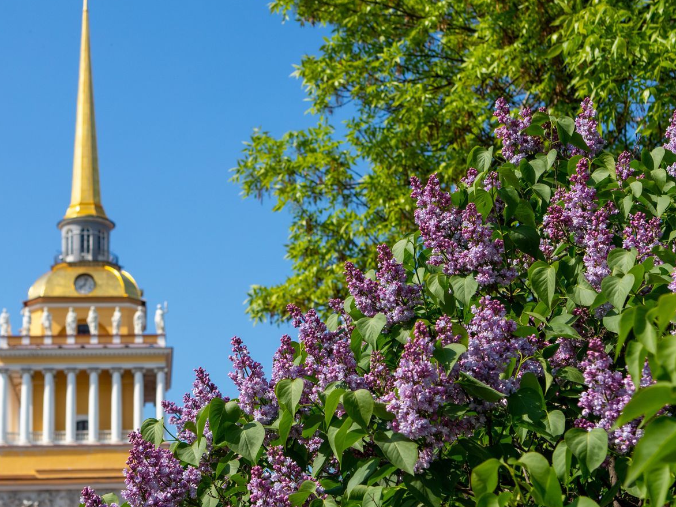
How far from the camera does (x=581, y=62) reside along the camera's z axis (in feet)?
28.8

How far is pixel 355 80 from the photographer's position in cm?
1249

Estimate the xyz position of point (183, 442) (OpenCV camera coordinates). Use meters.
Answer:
(-0.55, 0.67, 3.79)

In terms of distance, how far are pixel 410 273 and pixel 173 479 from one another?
1.19 metres

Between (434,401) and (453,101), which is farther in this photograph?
(453,101)

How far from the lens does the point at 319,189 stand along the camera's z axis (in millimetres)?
12846

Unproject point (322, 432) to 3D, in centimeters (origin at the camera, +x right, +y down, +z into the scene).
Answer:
(-5, 60, 359)

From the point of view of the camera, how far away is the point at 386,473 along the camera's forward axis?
313 centimetres

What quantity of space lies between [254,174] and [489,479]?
10.8 metres

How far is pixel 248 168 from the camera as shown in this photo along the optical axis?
1332 centimetres

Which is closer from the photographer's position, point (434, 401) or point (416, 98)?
point (434, 401)

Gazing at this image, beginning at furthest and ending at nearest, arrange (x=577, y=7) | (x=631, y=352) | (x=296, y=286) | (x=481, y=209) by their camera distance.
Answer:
(x=296, y=286)
(x=577, y=7)
(x=481, y=209)
(x=631, y=352)

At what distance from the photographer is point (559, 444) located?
2966mm

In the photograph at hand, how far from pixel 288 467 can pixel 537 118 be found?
75.1 inches

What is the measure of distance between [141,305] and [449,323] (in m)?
48.2

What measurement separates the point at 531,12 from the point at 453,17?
4.82 ft

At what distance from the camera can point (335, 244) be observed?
12650 mm

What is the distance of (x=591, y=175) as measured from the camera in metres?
4.28

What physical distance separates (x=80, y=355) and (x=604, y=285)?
45439mm

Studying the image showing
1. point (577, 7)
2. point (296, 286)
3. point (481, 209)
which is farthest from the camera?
point (296, 286)

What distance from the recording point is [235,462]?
365 centimetres

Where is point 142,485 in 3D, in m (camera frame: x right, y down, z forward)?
(-0.63, 0.75, 3.41)

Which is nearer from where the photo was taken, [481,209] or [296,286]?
[481,209]
